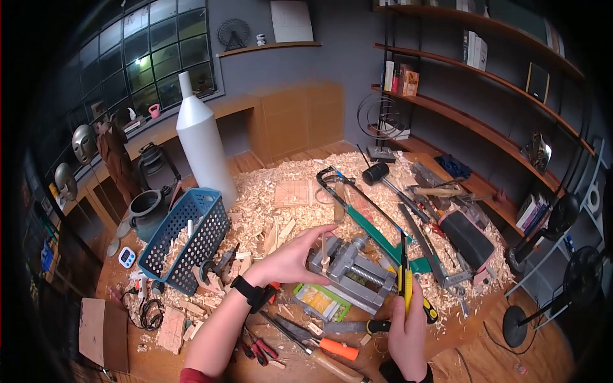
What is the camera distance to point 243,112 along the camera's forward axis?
1.84 m

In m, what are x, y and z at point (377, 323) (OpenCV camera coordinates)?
(0.122, 0.232, 0.356)

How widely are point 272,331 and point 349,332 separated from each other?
161 millimetres

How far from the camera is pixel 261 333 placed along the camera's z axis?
1.148 ft

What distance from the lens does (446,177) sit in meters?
0.74

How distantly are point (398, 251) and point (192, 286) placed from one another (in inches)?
20.66

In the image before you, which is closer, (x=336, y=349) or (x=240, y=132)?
(x=336, y=349)

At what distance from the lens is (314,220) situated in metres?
0.55

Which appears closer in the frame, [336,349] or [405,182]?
[336,349]

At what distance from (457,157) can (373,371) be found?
168.7 centimetres

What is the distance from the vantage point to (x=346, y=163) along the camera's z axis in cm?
76.2

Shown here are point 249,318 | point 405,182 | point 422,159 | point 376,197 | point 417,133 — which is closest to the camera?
point 249,318

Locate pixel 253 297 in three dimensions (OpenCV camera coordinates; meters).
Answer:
(-0.107, 0.136, 0.286)

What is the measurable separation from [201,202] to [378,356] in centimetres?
61.9

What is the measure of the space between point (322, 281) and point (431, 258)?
1.004 feet

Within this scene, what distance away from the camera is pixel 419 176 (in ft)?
2.11

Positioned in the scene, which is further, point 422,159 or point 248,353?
point 422,159

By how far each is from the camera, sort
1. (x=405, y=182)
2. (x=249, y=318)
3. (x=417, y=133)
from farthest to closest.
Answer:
(x=417, y=133) > (x=405, y=182) > (x=249, y=318)

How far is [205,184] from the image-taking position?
0.51 meters

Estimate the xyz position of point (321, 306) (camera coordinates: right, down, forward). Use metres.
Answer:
(0.004, 0.183, 0.356)

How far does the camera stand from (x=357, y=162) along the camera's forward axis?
77.4 centimetres

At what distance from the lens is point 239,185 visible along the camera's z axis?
0.69m

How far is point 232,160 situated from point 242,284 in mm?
2206
